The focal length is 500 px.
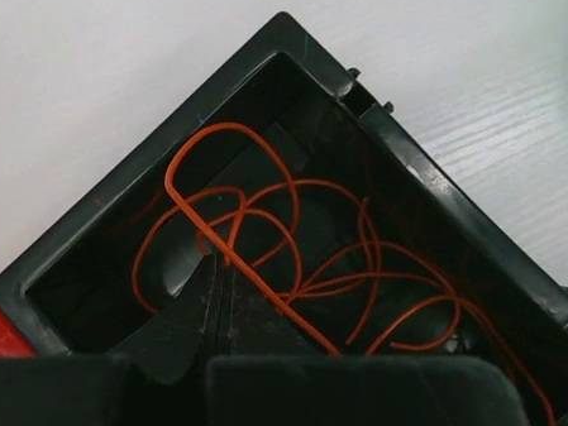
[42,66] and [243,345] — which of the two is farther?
[42,66]

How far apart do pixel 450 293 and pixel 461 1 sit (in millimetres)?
128

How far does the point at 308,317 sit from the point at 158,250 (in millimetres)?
70

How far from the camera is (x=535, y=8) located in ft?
0.733

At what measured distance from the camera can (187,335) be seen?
0.283 feet

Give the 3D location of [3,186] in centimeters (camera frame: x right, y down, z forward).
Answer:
(-12.7, -1.2, 21.4)

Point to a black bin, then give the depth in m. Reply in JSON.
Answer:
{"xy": [130, 173], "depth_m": 0.139}

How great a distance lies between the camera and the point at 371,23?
22.1cm

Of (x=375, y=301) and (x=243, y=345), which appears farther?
(x=375, y=301)

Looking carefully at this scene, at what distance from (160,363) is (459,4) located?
212mm

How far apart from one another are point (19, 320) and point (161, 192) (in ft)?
0.188

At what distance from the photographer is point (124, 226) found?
160mm

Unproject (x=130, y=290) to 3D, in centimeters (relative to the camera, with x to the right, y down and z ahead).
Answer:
(-6.5, 3.3, 20.7)

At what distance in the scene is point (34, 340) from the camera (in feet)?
0.441

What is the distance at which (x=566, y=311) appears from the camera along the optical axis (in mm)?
142

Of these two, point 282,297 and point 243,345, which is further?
point 282,297

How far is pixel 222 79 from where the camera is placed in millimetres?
142

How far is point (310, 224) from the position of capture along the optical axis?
0.212 meters
